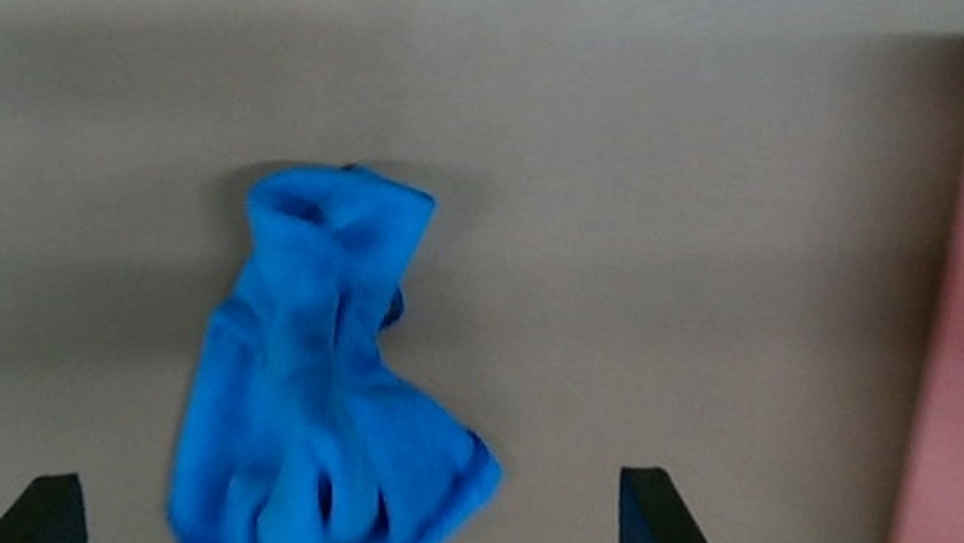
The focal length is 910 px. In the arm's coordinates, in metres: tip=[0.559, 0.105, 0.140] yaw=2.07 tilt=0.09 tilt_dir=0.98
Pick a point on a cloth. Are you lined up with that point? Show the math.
Cloth: pixel (326, 401)
Spot straight below the gripper: (358, 290)
Gap right in the picture: about -0.010 m
Gap up in the picture: about -0.026 m
Picture right, in the arm's axes = (cos(yaw), sin(yaw)) = (cos(2.07), sin(2.07)) = (-0.479, 0.878)
Picture up, in the arm's axes = (-sin(yaw), cos(yaw)) = (-0.878, -0.479)
Move = gap right * picture right + gap up * picture up = -0.010 * (-0.479, 0.878) + (-0.026) * (-0.878, -0.479) = (0.028, 0.004) m
Goal = tip + move = (0.559, 0.105) + (0.028, 0.004) = (0.587, 0.109) m
Distance to move = sqrt(0.028^2 + 0.004^2) = 0.028 m
Lined up (within 0.02 m)? 0.028 >= 0.02, so no
